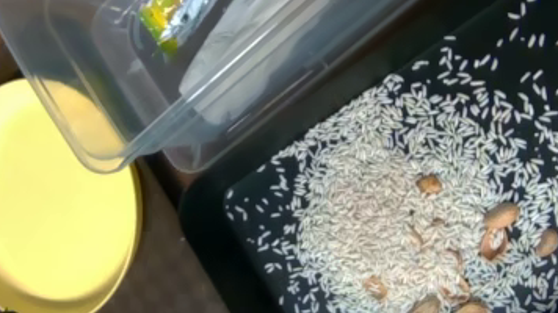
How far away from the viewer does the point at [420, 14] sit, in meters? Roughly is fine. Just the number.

0.29

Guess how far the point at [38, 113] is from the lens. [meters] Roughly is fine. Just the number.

0.39

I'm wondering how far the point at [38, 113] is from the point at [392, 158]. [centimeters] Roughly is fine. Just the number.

27

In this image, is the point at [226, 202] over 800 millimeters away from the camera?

no

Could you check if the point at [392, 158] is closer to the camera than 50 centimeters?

yes

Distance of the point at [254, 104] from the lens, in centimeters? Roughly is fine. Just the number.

32

